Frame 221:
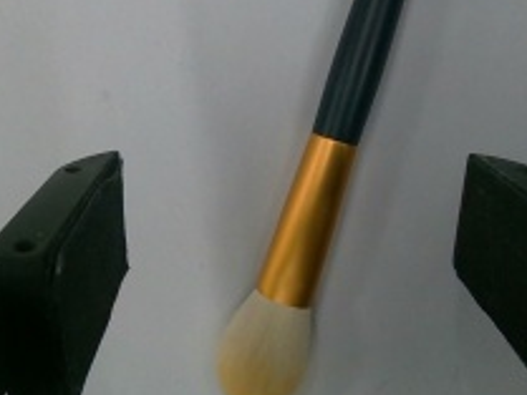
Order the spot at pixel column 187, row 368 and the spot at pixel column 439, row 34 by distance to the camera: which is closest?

the spot at pixel column 439, row 34

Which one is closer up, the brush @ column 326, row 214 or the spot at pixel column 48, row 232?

the spot at pixel column 48, row 232

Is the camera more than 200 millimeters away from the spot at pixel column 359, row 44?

no

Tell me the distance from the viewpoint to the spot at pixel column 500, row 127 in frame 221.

approximately 148 millimeters

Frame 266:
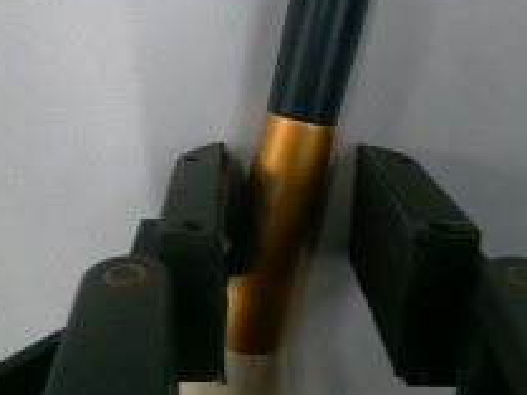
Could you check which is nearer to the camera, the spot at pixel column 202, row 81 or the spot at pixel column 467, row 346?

the spot at pixel column 467, row 346

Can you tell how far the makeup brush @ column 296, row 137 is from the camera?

approximately 87 millimeters

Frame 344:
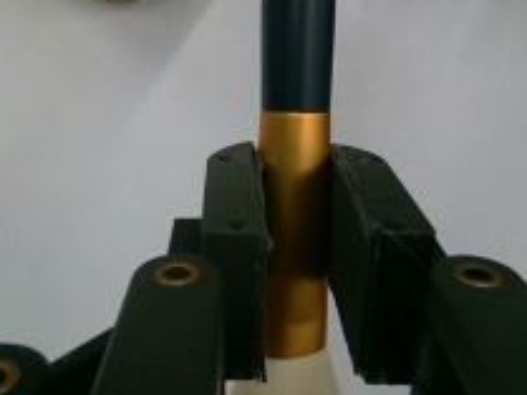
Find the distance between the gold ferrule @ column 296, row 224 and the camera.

approximately 90 millimeters

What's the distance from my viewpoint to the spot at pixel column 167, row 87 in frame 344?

approximately 266 millimeters

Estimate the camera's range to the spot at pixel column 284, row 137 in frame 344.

approximately 86 millimeters

